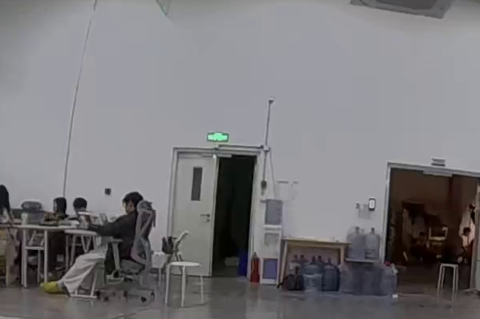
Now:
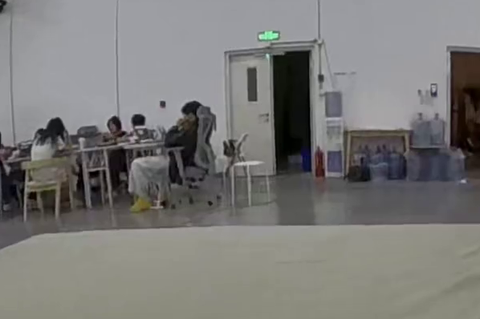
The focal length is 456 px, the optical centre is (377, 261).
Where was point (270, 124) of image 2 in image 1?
[211, 225]
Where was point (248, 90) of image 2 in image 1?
[192, 189]
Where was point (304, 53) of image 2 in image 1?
[250, 158]
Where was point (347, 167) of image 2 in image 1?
[282, 275]
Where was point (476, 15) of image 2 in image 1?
[416, 133]
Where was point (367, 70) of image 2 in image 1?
[308, 180]
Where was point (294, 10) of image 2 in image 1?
[244, 113]
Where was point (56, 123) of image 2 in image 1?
[2, 191]
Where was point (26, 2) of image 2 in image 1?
out of view
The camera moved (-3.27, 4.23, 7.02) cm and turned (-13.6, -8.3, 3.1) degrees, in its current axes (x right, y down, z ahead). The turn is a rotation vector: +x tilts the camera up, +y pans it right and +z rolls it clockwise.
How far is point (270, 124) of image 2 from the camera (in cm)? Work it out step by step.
Same point in image 1: (211, 225)
Lens distortion: too large to triangulate
Depth ≈ 688.1 cm
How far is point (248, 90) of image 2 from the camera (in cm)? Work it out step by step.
Same point in image 1: (192, 189)
Lens distortion: too large to triangulate
Depth ≈ 669.7 cm
